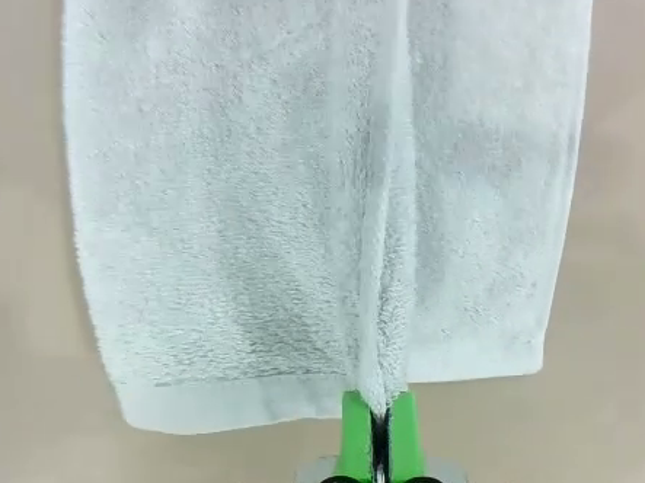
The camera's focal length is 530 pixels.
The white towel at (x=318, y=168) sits 17.6 centimeters from the camera.
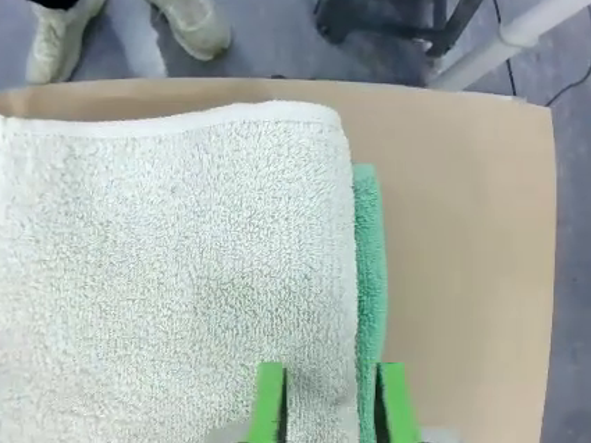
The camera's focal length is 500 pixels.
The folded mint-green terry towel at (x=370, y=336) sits 19.4 centimeters from the camera.
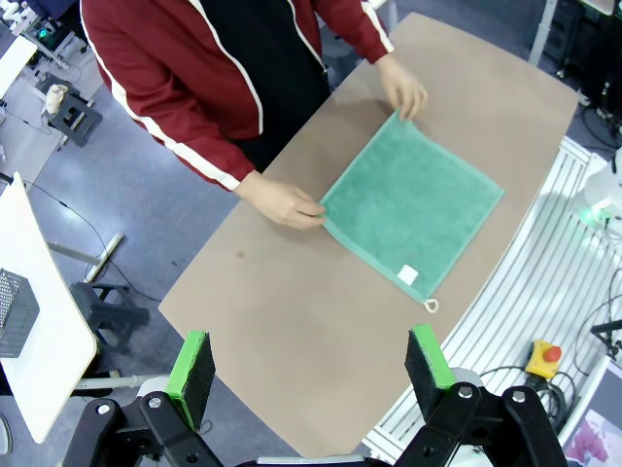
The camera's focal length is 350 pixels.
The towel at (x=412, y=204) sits 75.6 centimeters from the camera.
